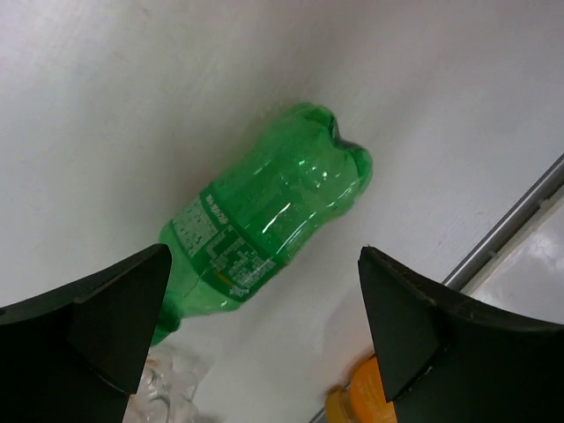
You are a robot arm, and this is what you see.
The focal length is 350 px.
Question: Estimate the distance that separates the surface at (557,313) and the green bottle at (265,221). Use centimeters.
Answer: 36.9 centimeters

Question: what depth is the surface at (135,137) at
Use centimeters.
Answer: 18.2 centimeters

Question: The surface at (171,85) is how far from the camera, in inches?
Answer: 6.9 inches

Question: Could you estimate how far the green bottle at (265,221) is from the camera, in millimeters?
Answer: 164 millimeters

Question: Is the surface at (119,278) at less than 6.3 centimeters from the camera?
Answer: no

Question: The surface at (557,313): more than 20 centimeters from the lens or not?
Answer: yes

